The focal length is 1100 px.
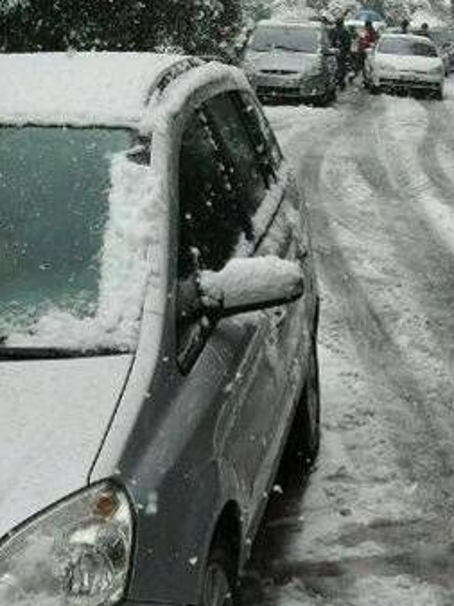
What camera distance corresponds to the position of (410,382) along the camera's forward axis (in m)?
6.01

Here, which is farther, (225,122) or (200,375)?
(225,122)

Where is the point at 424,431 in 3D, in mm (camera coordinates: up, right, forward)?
(-625, 965, 5313)

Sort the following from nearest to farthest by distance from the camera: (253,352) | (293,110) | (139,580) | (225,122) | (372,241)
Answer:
1. (139,580)
2. (253,352)
3. (225,122)
4. (372,241)
5. (293,110)

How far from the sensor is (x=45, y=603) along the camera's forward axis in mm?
2347

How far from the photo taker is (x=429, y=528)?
169 inches

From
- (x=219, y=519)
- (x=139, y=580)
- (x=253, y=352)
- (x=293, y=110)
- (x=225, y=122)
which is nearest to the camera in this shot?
(x=139, y=580)

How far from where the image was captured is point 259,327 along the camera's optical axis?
11.9 feet

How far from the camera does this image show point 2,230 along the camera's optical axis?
339 cm

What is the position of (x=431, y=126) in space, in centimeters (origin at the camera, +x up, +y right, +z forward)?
(308, 359, 1954)

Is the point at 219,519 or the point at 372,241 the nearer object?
the point at 219,519

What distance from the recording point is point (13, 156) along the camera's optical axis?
11.9ft

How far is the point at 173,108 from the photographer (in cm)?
380

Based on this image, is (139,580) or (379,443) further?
(379,443)

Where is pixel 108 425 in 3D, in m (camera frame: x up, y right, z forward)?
(-0.29, -0.28, 2.61)

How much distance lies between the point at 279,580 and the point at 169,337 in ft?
4.55

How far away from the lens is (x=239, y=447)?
10.6 ft

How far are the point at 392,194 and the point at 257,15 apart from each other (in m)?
58.4

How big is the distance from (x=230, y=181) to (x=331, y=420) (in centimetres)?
178

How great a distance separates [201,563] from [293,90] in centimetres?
2143

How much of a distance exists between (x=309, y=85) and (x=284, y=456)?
19.5 meters

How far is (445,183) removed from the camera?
12.7 m

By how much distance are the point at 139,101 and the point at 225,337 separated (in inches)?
37.4
